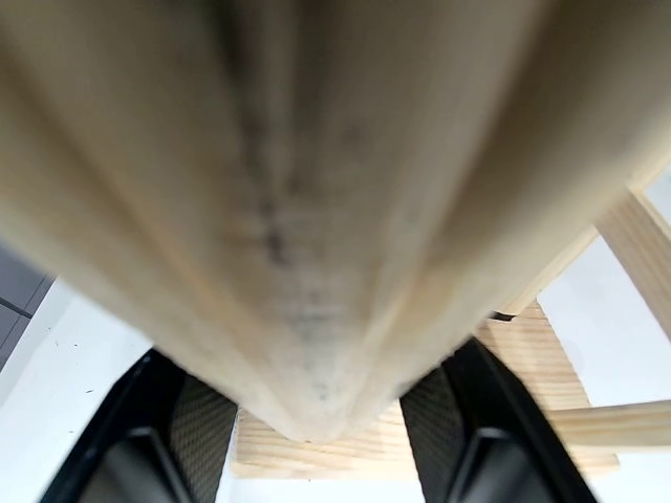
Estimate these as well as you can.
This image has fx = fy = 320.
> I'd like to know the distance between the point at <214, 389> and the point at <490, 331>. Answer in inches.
Somewhere around 8.4 in.
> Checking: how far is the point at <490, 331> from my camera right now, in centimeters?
23.0 cm from the camera.
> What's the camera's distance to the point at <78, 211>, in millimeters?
Close to 59 mm.
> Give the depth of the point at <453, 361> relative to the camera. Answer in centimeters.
It's roughly 6.7 cm from the lens.
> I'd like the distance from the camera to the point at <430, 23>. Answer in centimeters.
4.3 cm or so.
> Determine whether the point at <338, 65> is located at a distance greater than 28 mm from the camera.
yes
